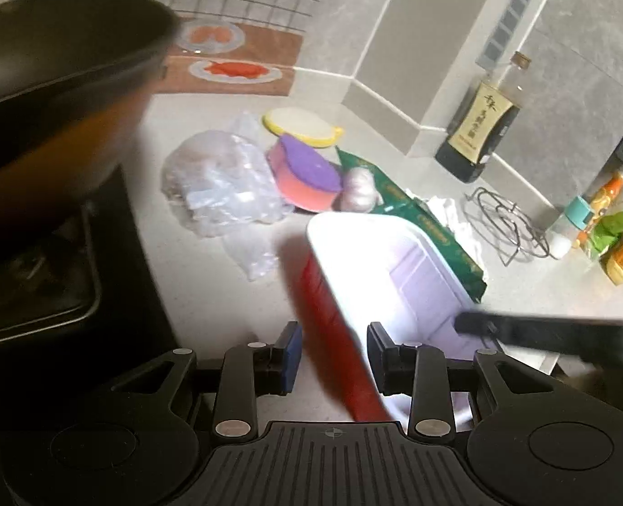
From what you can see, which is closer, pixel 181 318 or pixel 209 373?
pixel 209 373

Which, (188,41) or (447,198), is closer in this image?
(188,41)

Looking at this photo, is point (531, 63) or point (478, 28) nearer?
point (478, 28)

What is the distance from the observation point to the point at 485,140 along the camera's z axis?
0.508 meters

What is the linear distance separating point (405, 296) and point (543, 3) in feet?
2.154

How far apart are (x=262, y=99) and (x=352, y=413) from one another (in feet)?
1.605

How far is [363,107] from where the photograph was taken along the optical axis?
1.970ft

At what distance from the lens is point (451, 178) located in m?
0.555

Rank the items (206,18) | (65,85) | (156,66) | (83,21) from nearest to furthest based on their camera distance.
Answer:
(65,85), (156,66), (83,21), (206,18)

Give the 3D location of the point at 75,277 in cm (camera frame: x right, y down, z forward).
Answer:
(-15.7, 1.7, 18.5)

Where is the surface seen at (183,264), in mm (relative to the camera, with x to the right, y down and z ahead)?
(-97, 9, 242)

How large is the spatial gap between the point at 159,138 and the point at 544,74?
0.668m

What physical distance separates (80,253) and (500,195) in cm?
67.7

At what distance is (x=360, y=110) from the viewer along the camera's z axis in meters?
0.606

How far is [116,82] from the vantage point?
0.090 m

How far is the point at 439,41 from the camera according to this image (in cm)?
45.5

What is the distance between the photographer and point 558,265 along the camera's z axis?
487mm

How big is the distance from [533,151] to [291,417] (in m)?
0.638

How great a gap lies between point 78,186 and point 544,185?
0.699 m

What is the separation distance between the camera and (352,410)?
0.201 meters

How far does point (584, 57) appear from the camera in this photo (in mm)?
391

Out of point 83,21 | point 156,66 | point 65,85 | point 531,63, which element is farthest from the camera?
point 531,63

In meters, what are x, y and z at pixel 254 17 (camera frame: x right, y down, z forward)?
(-0.093, -0.360, 0.423)
